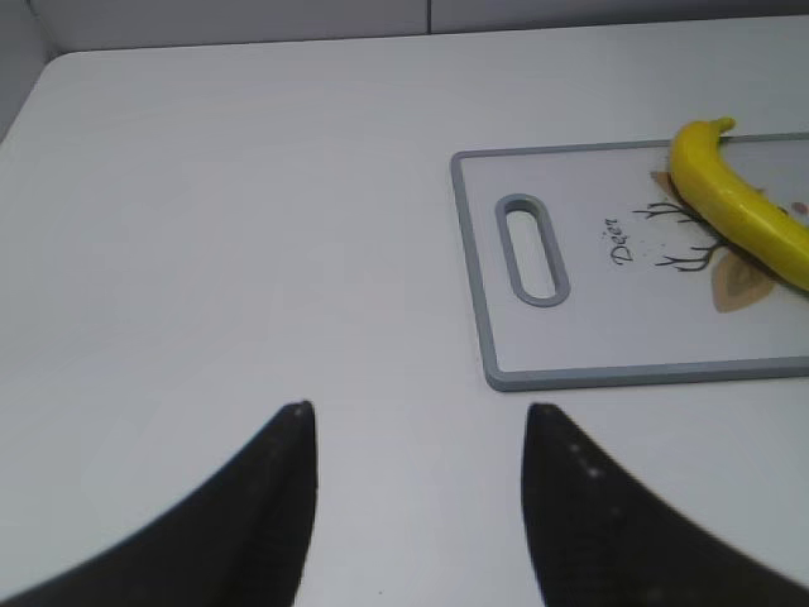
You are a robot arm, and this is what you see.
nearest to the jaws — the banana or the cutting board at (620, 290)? The cutting board.
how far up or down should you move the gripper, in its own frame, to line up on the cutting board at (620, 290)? Down: 8.0 cm.
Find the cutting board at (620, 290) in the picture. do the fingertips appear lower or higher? Lower.
